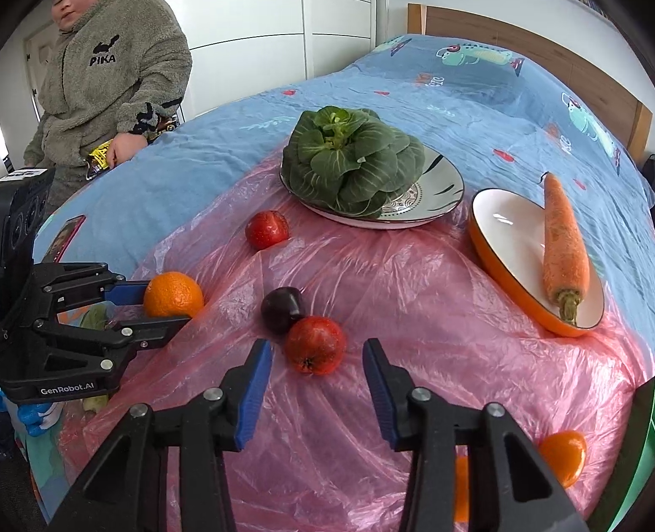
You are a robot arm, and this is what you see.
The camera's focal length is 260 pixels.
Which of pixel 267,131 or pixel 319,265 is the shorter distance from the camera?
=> pixel 319,265
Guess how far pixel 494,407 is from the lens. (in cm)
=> 6.3
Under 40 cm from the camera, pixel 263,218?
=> Yes
